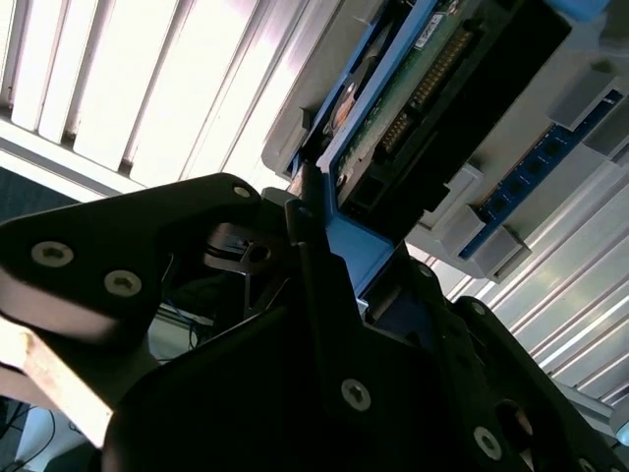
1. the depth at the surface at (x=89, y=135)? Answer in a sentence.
That's 259 mm.
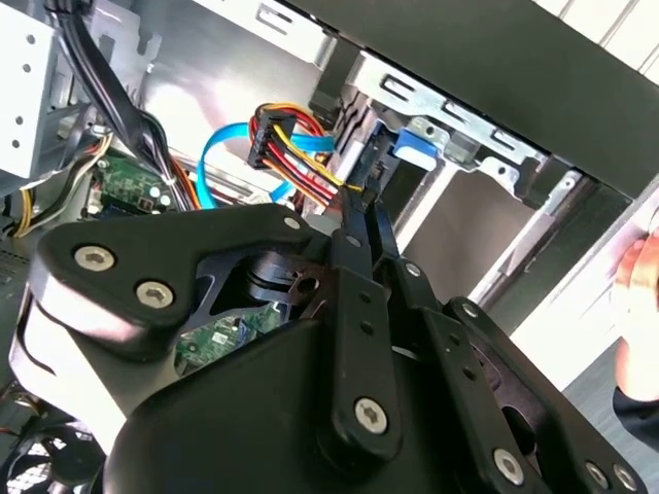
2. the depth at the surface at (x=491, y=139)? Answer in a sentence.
That's 152 mm.
